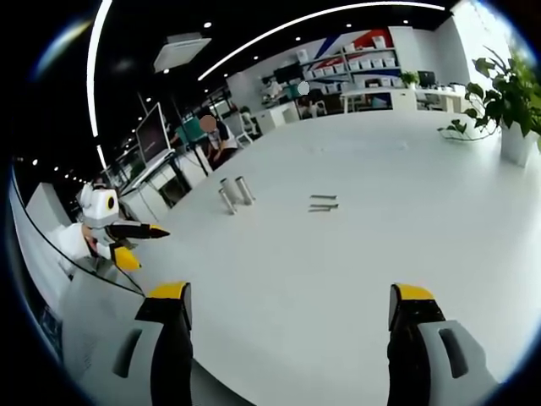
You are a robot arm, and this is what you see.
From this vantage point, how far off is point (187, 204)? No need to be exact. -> 0.6 m
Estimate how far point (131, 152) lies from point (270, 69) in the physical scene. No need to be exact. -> 4.8 m
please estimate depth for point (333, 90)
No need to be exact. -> 4.3 m
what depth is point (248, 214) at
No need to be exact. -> 0.4 m
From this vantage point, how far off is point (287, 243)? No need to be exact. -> 0.3 m
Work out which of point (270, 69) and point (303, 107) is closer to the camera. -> point (303, 107)
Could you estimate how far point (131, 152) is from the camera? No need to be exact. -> 3.4 m
